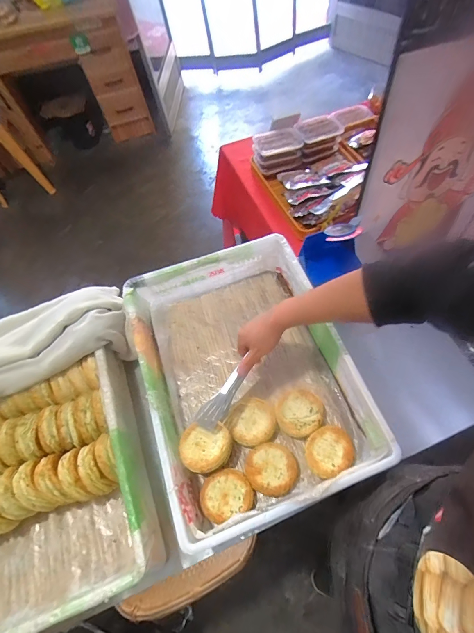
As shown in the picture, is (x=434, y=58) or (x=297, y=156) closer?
(x=434, y=58)

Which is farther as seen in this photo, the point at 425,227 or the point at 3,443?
the point at 425,227

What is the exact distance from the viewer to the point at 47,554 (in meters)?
0.633

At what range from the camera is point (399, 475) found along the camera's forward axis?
55.6cm

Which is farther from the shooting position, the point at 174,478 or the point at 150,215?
the point at 150,215

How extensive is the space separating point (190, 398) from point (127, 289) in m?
0.296

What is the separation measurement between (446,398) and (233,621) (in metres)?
1.428

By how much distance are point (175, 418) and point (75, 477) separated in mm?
203

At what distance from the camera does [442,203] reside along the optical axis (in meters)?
0.962

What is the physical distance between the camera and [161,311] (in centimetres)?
86.8

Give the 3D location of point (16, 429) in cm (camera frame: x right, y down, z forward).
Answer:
(-42.2, 22.4, 67.3)

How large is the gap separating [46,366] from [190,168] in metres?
2.291

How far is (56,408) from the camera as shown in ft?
2.345

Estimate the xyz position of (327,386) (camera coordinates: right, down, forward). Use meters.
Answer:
(0.218, 0.166, 0.723)

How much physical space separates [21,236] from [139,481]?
235.4 centimetres

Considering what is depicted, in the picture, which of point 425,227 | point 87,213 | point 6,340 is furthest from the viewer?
point 87,213

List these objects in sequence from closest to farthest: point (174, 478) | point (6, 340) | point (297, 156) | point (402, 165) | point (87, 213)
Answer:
point (174, 478)
point (6, 340)
point (402, 165)
point (297, 156)
point (87, 213)

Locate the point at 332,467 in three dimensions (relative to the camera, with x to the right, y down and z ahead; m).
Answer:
(0.194, 0.301, 0.600)

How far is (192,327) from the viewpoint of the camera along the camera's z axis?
2.813 feet

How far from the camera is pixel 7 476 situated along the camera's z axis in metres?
0.635

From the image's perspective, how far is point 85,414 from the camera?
68.7 centimetres

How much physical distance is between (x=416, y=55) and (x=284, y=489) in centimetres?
84.6

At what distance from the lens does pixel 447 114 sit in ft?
2.414
